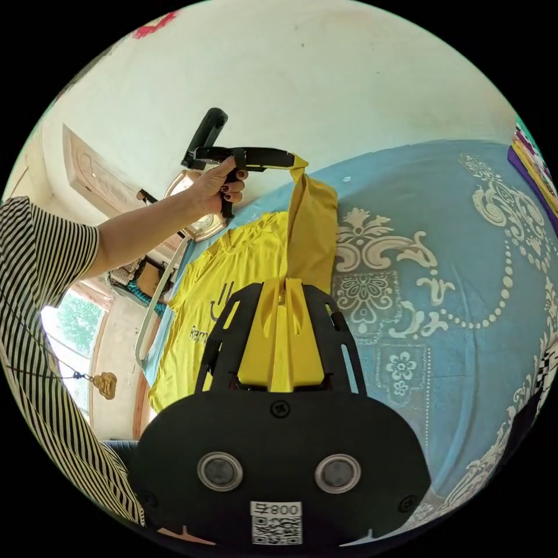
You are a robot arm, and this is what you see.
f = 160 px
real distance the spot at <231, 358> to the spot at <406, 238>:
31 cm
real distance the spot at <194, 243> to the spot at <387, 399>:
120 cm
real distance the spot at <407, 326> to the spot at <402, 364>:
5 cm
camera range to the spot at <387, 399>:
15 cm
